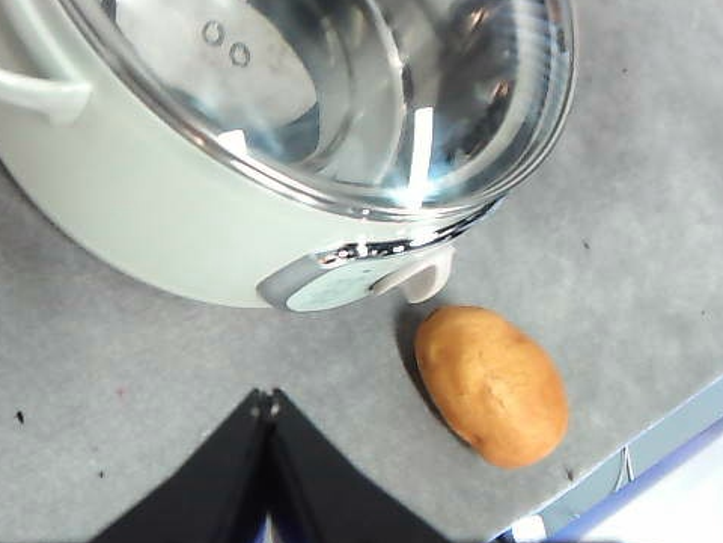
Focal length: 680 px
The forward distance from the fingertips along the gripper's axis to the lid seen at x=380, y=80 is 11.0 in.
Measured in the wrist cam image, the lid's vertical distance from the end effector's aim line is 1.5 in up.
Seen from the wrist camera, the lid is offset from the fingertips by 2.5 in right.
